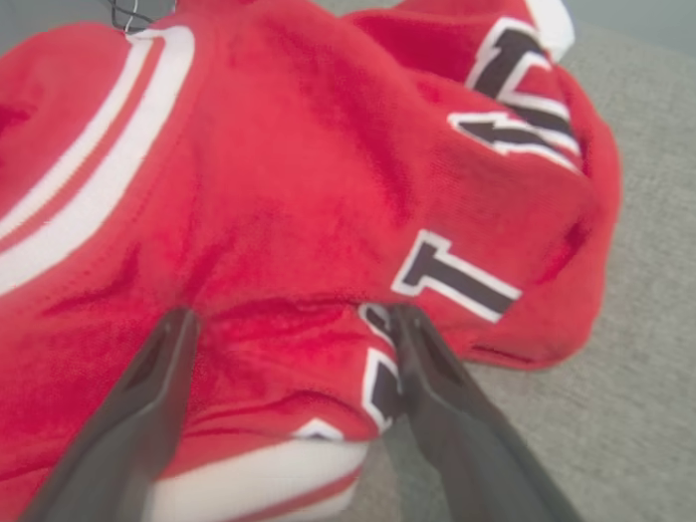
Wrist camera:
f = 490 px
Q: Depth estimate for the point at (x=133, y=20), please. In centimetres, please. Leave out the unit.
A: 92.3
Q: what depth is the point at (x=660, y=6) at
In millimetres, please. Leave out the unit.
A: 458
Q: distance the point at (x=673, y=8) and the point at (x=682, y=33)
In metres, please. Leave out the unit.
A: 0.024
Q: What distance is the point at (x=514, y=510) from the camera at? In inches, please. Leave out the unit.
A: 2.4
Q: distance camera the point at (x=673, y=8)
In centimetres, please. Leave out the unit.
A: 45.4
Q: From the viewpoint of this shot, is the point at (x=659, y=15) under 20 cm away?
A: No.
